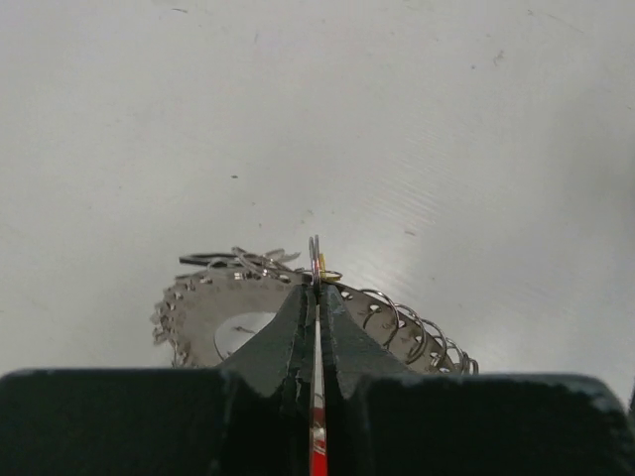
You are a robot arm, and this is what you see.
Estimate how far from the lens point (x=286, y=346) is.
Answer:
8.9 cm from the camera.
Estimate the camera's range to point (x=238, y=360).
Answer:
Maybe 8.2 cm.
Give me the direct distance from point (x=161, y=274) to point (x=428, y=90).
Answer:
That's roughly 23.3 cm.
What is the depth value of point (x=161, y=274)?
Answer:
That's 27.5 cm.
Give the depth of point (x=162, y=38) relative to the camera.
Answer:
About 33.7 cm from the camera.
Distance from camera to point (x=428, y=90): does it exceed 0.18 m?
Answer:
yes
